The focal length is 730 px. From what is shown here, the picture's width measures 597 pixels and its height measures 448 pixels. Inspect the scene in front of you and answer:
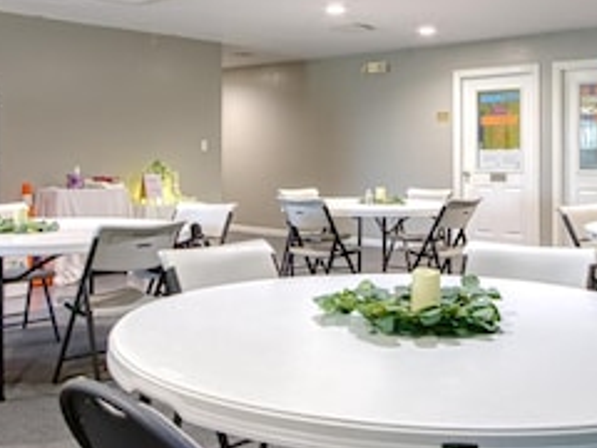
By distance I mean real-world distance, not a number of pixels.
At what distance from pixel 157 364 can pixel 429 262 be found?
4089 millimetres

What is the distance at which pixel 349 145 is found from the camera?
9.59 m

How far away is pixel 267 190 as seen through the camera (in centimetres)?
1066

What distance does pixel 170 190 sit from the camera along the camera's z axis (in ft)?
25.0

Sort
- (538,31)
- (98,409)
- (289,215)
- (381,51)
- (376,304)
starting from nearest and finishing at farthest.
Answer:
(98,409) → (376,304) → (289,215) → (538,31) → (381,51)

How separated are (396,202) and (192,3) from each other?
245 centimetres

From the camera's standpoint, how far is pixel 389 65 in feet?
29.8

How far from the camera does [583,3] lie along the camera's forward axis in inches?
241

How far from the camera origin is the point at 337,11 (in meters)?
6.46

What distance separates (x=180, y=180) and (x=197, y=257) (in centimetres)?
571

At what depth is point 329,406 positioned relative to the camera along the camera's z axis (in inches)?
47.4

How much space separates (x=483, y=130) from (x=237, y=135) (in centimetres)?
406

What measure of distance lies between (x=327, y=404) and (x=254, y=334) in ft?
1.58

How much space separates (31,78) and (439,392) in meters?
6.36

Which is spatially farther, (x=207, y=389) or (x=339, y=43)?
(x=339, y=43)

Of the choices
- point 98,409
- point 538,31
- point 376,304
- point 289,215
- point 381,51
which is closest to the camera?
point 98,409

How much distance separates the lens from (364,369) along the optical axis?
1.41 metres

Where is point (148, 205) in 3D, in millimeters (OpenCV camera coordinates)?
(-1427, -204, 6933)

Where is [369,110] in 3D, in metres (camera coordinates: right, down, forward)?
(0.93, -1.50, 9.35)

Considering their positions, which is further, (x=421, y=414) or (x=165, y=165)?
(x=165, y=165)

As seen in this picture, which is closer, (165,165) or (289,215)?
(289,215)

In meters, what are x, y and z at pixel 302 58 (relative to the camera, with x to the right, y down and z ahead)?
(0.06, -2.31, 9.86)

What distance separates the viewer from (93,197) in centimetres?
657
